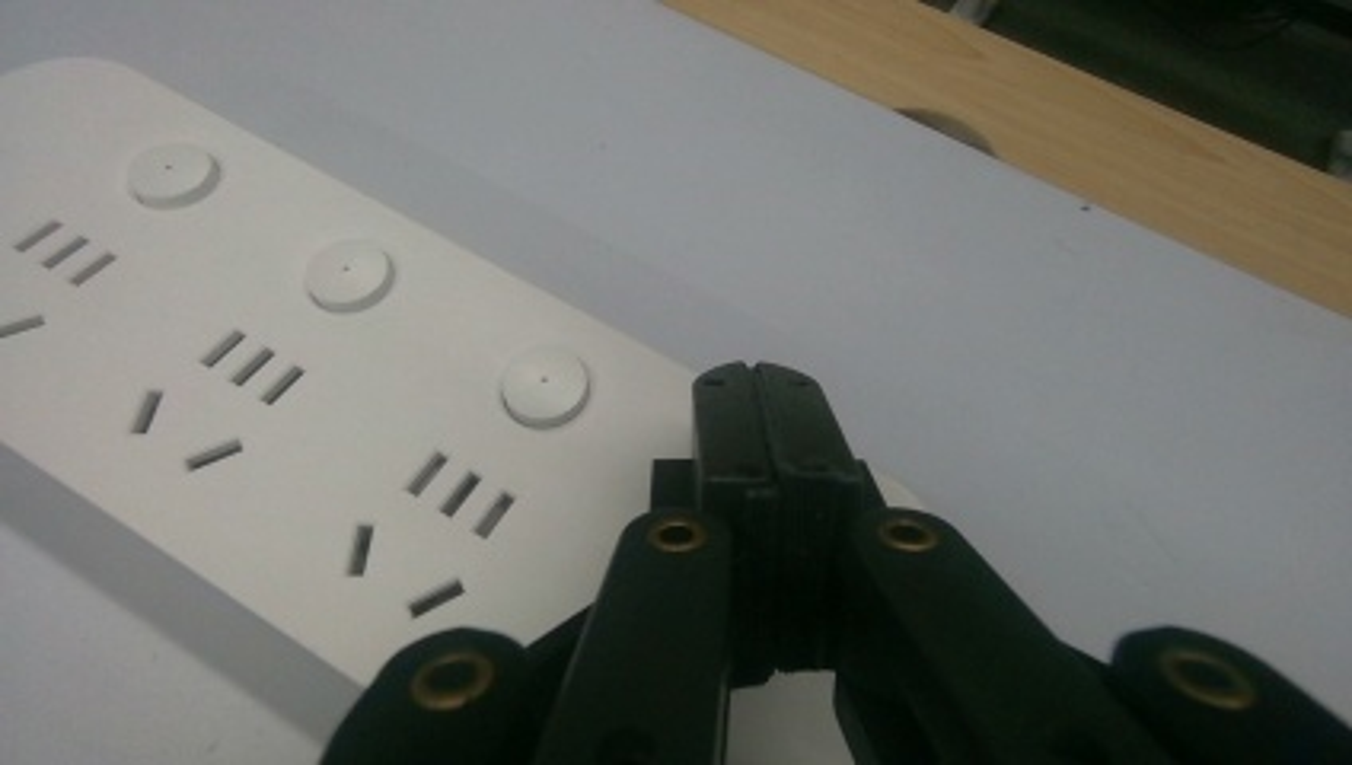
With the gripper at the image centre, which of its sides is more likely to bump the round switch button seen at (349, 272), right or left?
Left.
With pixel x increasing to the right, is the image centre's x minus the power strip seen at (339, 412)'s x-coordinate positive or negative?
Positive.
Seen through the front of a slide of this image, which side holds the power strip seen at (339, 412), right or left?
Left.
